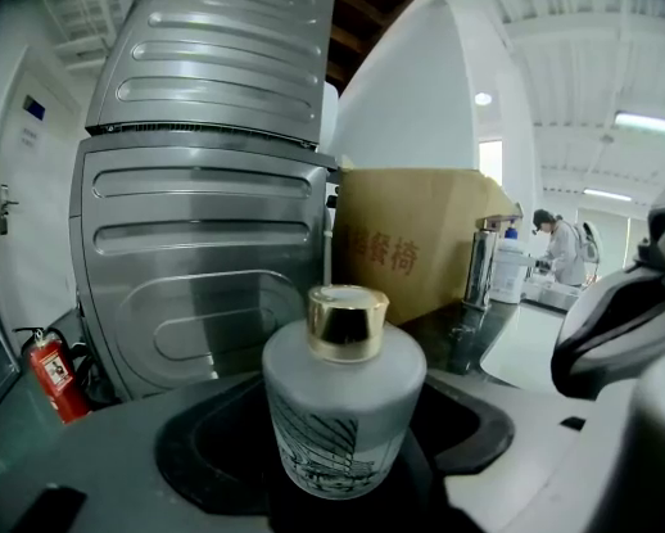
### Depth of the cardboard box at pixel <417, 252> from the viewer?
about 17.9 in

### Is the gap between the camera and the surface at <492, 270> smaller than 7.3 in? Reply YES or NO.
NO

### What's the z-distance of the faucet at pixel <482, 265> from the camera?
about 12.1 in

